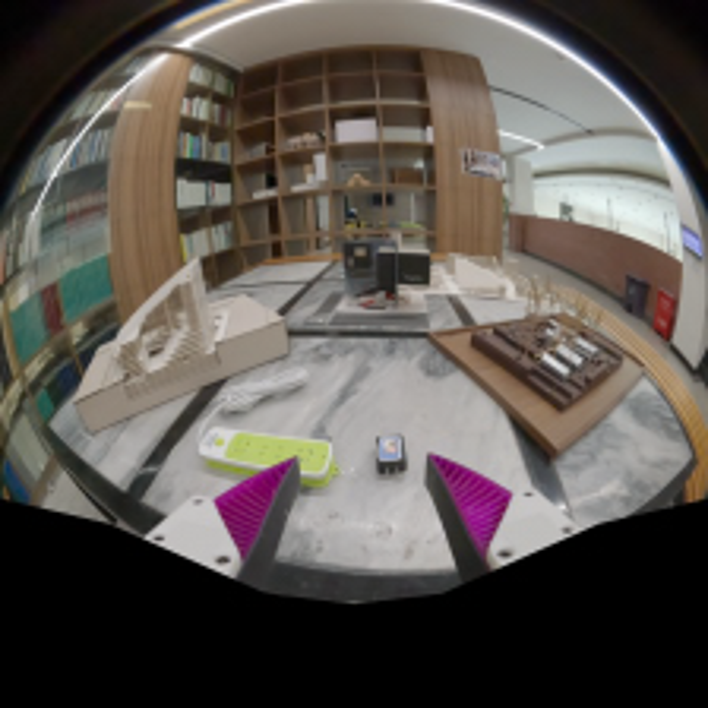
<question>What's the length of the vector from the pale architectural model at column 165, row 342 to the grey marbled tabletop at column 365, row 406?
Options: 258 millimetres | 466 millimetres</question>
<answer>466 millimetres</answer>
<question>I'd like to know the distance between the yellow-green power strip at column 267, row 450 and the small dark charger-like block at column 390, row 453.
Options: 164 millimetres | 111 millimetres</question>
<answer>164 millimetres</answer>
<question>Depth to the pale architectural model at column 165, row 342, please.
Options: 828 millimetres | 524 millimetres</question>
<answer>524 millimetres</answer>
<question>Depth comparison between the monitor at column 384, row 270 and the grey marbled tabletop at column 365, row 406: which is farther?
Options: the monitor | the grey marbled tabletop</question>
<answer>the monitor</answer>
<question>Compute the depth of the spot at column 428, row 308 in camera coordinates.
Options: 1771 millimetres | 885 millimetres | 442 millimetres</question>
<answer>885 millimetres</answer>
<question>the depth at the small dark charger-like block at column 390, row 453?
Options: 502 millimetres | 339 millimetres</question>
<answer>339 millimetres</answer>
